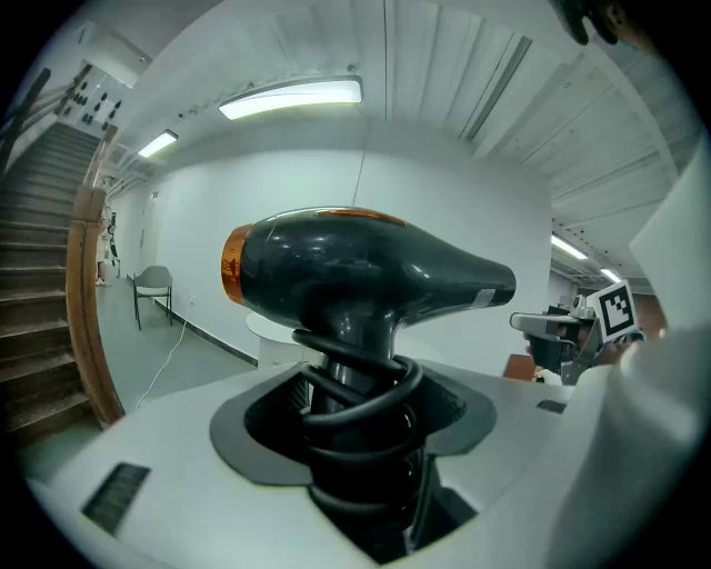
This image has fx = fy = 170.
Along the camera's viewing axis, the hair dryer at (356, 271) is 3.8 inches out.
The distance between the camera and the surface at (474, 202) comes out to 44.9 inches.
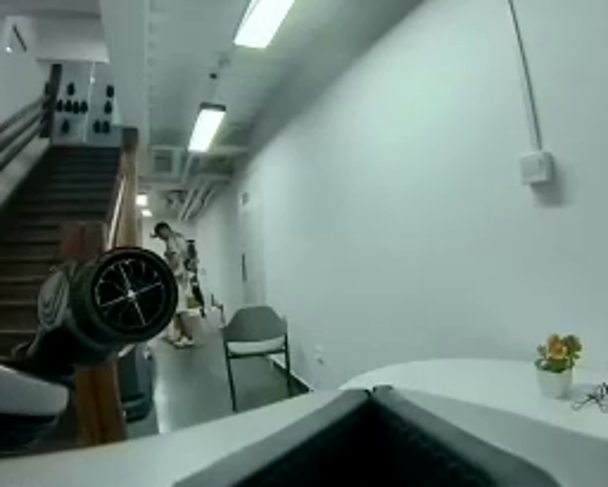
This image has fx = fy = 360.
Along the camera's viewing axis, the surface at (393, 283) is 63.4 inches out.
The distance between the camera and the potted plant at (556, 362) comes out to 26.0 inches.
